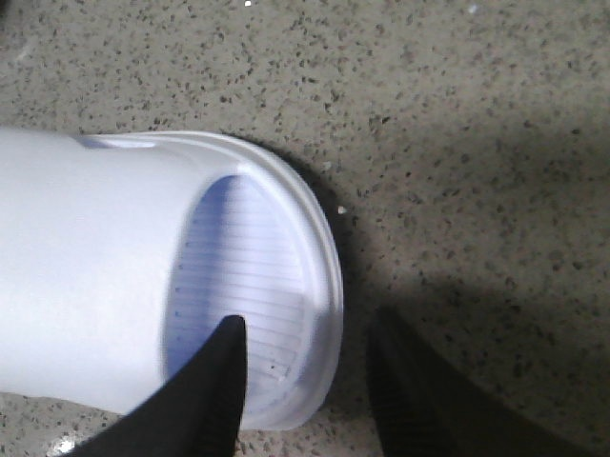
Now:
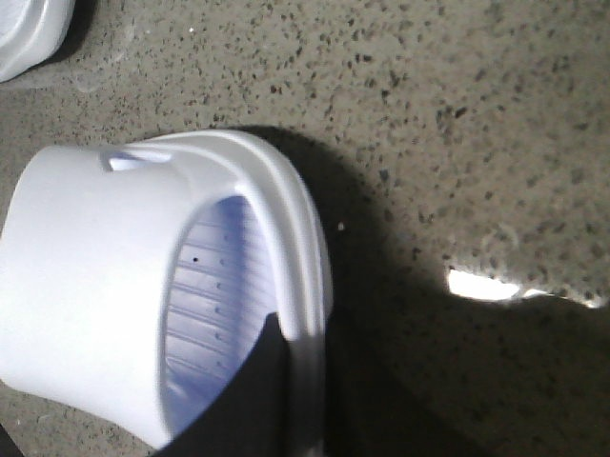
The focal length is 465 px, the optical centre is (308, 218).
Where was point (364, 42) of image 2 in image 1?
[309, 68]
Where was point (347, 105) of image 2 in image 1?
[294, 113]
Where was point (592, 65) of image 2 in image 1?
[469, 92]
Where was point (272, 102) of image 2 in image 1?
[221, 109]
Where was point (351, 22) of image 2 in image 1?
[298, 54]
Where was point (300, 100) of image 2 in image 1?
[251, 108]
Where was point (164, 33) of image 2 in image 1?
[96, 46]
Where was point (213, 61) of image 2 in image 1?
[157, 73]
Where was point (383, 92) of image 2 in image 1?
[326, 105]
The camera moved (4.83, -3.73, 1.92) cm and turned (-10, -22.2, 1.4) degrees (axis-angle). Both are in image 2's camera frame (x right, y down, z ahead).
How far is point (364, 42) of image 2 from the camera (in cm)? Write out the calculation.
Same point in image 1: (309, 68)
Lens distortion: small
With the camera's turn undone = (309, 68) rotated by (10, 22.2, -1.4) degrees = (502, -49)
Disparity in x = 502 - 364 = 138 px
Pixels from centre = 502 - 308 = 194 px
Depth = (focal length * move right - pixels from centre * move ahead) / disparity = (465 * 4.83 - 194 * 1.92) / 138 = (2245.95 - 372.48) / 138 = 1873.47 / 138 = 13.6 cm
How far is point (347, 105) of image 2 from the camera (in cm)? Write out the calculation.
Same point in image 1: (294, 113)
Lens distortion: small
With the camera's turn undone = (294, 113) rotated by (10, 22.2, -1.4) degrees = (483, 10)
Disparity in x = 483 - 347 = 136 px
Pixels from centre = 483 - 308 = 175 px
Depth = (focal length * move right - pixels from centre * move ahead) / disparity = (465 * 4.83 - 175 * 1.92) / 136 = (2245.95 - 336) / 136 = 1909.95 / 136 = 14.0 cm
